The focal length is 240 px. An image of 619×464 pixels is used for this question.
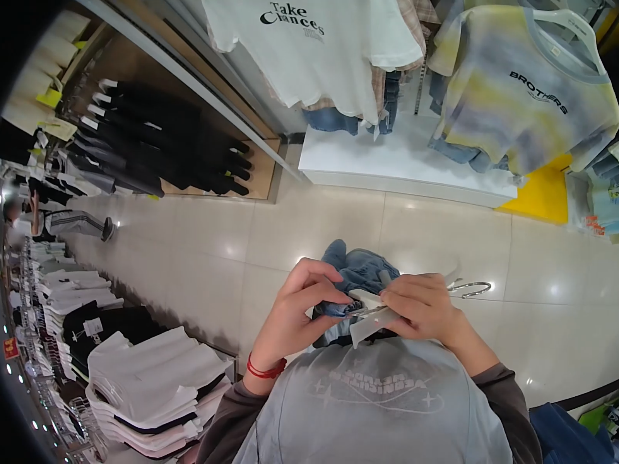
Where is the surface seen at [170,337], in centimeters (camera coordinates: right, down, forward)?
(-74.0, 52.4, 99.4)

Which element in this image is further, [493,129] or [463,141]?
[463,141]

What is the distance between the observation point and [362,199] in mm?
1244

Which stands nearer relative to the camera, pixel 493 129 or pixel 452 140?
pixel 493 129

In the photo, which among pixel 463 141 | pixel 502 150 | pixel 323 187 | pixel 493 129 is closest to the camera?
pixel 493 129

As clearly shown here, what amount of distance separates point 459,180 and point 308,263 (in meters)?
0.949

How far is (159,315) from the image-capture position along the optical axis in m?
1.687

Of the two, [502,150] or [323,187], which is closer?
[502,150]

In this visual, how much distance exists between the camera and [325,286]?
9.13 inches

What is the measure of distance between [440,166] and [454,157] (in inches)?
10.81

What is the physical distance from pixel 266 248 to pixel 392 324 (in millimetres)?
1253

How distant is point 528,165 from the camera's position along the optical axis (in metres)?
0.421

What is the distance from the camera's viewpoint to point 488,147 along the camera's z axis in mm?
475

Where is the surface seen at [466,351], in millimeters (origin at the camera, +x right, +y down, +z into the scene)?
(207, 161, 239)

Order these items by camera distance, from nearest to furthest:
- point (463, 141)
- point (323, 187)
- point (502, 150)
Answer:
1. point (502, 150)
2. point (463, 141)
3. point (323, 187)

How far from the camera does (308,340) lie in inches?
9.28

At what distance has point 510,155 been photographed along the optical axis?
0.475m

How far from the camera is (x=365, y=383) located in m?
0.211

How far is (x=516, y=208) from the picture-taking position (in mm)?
1017

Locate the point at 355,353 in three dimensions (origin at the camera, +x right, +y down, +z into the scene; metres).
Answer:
(0.052, 0.147, 0.258)

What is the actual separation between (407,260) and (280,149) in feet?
3.295

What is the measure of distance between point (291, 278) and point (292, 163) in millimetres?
1343

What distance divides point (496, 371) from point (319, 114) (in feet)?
2.679
